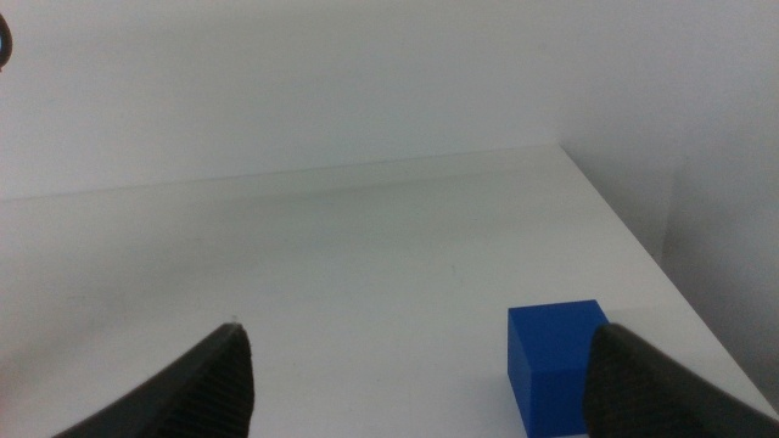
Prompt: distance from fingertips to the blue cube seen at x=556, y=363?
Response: around 17.2 cm

